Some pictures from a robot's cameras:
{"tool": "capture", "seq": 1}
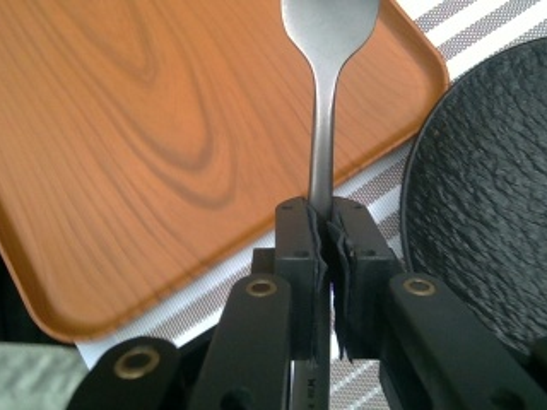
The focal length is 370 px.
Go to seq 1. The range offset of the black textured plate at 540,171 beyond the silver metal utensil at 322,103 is 9.2 centimetres.
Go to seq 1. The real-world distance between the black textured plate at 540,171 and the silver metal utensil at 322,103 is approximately 16.2 centimetres.
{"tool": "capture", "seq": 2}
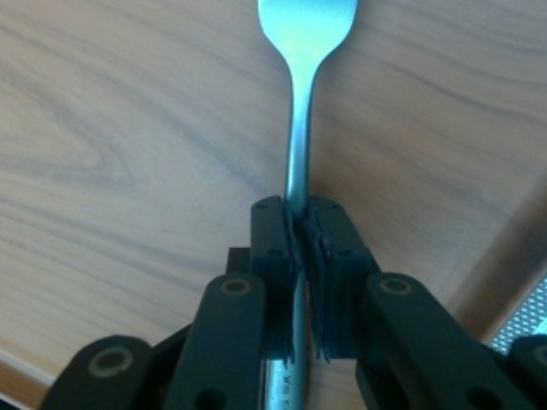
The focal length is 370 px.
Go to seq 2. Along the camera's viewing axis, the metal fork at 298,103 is 9.4 centimetres out.
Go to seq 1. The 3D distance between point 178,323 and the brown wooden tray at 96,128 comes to 12.8 centimetres.
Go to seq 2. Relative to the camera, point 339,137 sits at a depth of 10.8 centimetres.
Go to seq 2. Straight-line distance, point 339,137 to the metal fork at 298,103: 2.0 centimetres.
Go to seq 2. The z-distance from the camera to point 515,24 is 9.1 centimetres.
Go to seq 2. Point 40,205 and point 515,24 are 16.0 centimetres apart.
